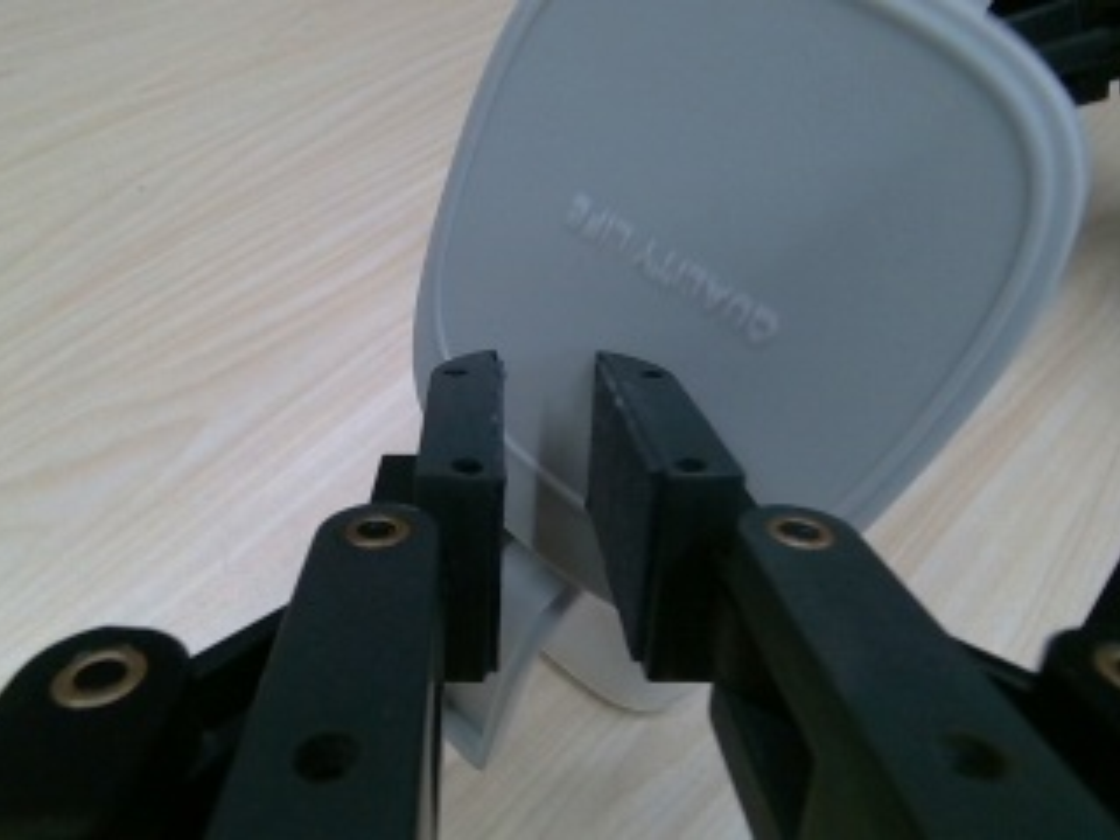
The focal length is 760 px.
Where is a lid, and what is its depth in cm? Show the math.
Location: (761, 204)
Edges: (421, 295), (1048, 295)
Size in pixels = 1048 - 421 = 627 px
Actual size: about 9.0 cm
Depth = focal length * actual size / size in pixels = 760 * 9.0 / 627 = 10.9 cm
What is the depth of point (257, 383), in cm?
26.5
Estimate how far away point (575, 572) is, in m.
0.123
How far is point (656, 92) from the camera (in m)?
0.115
